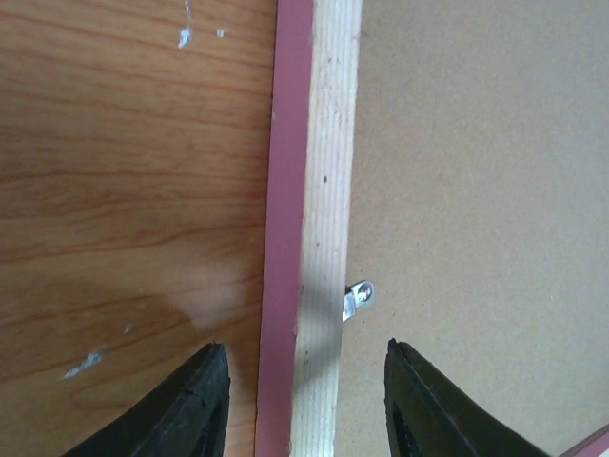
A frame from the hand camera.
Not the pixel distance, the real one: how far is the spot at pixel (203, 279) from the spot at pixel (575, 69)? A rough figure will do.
22 cm.
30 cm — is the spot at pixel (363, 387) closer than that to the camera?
Yes.
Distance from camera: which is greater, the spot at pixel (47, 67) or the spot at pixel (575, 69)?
The spot at pixel (575, 69).
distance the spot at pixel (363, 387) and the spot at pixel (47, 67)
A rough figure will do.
13 cm.
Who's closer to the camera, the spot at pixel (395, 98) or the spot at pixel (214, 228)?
The spot at pixel (214, 228).
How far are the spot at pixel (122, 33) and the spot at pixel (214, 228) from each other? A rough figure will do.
5 cm.
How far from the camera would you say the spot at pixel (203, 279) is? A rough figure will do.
10 cm.
